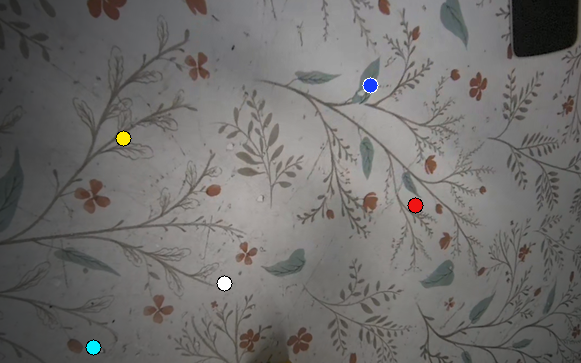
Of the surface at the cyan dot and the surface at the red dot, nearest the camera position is the surface at the cyan dot.
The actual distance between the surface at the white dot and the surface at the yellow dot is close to 8.7 centimeters.
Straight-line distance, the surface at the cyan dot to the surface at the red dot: 21.4 centimeters.
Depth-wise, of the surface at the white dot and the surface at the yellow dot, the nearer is the surface at the yellow dot.
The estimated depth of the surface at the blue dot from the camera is 23.5 centimeters.
